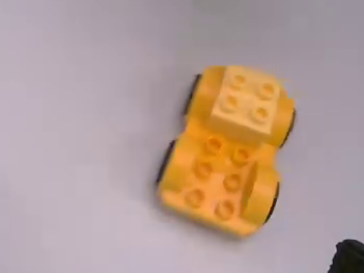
Counting only the direction the gripper points, the car at pixel (221, 158) is ahead of the jaw tips by 113 mm.
Relative to the jaws, the side-to-side position of the car at pixel (221, 158) is 45 mm right.
